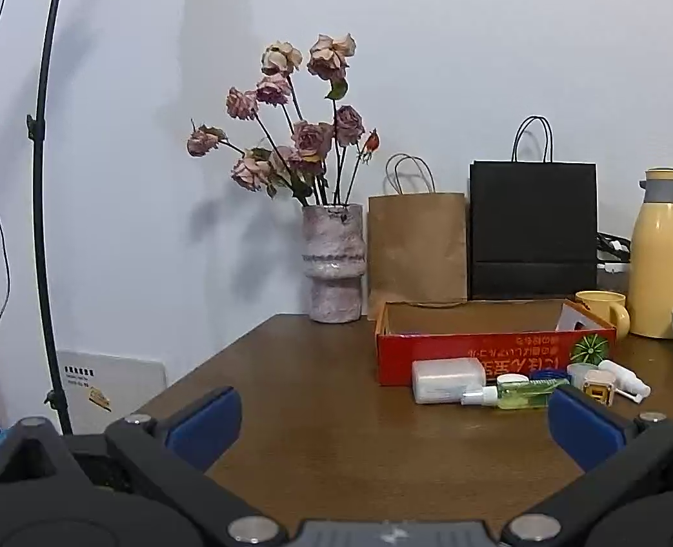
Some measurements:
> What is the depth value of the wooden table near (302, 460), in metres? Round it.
About 0.44 metres
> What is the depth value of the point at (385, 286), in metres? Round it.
About 1.00 metres
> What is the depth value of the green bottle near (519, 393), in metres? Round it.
About 0.51 metres
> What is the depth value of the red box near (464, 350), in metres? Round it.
About 0.59 metres
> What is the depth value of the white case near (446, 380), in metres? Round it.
About 0.54 metres
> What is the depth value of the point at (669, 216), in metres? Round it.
About 0.70 metres
